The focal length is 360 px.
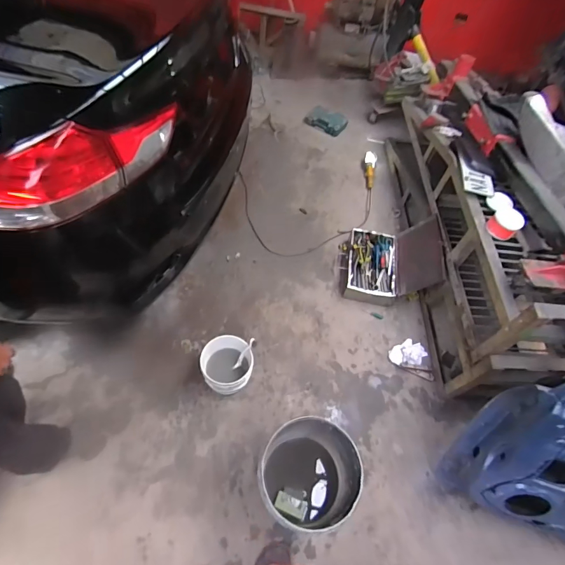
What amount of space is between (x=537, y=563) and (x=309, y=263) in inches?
54.79

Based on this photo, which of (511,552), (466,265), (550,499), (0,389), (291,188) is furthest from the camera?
(291,188)

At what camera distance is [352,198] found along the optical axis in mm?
2044

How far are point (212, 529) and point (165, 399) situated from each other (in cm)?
48.2

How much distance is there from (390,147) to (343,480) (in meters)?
1.876

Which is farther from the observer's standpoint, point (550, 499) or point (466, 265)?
point (466, 265)

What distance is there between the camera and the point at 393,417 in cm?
142.9

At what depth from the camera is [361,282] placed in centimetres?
168.4

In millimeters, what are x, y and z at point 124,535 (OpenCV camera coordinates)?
(-511, 817, 1167)

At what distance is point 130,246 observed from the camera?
3.722ft

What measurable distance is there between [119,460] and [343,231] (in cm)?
142.9

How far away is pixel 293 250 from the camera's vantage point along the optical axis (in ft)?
5.908

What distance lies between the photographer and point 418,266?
161.9 centimetres

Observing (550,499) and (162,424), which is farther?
(162,424)

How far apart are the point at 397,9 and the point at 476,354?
80.15 inches

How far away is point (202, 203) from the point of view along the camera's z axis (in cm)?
133.3

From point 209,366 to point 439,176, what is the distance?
4.420ft

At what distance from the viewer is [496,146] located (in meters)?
1.506

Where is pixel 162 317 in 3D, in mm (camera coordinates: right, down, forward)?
(-519, 150, 1562)

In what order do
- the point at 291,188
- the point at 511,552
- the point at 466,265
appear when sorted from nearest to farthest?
the point at 511,552, the point at 466,265, the point at 291,188

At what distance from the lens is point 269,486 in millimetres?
1160

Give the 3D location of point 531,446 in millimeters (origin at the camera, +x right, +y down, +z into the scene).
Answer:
(711, 467, 1030)

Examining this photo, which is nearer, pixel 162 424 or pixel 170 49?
pixel 170 49
